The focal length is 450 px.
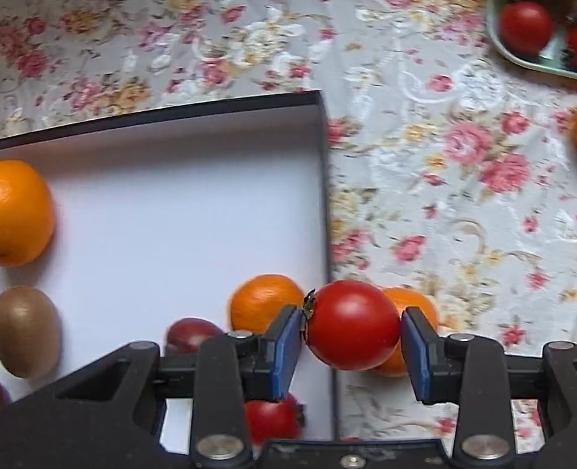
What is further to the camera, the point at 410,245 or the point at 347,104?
the point at 347,104

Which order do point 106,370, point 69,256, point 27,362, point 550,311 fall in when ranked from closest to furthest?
1. point 106,370
2. point 550,311
3. point 27,362
4. point 69,256

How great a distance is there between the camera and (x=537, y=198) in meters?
0.23

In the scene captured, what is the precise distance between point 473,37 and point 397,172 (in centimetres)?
10.7

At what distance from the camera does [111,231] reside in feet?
0.91

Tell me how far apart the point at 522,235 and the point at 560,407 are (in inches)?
7.10

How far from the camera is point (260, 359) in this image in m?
0.10

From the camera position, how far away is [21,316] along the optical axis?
23.7 cm

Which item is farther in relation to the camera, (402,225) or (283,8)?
(283,8)

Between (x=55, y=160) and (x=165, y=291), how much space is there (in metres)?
0.13

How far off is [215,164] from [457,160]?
14.1 centimetres

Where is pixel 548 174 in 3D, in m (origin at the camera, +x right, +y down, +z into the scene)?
(0.147, -0.034, 0.226)

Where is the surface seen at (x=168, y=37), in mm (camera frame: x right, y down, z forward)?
(-93, -143, 307)

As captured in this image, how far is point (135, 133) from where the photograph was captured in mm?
265

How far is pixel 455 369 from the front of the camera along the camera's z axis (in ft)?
0.29

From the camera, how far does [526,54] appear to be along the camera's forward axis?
0.23 meters

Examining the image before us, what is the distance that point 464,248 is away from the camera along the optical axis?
230 millimetres

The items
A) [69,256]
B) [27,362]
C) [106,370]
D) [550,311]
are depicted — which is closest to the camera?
[106,370]

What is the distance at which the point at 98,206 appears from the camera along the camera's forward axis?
0.926 feet

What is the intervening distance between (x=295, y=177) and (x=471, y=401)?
0.20m

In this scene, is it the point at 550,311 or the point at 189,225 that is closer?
the point at 550,311

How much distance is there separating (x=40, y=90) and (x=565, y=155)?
0.39 metres

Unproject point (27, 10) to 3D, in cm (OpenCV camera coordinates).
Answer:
(-21.9, -17.2, 28.8)
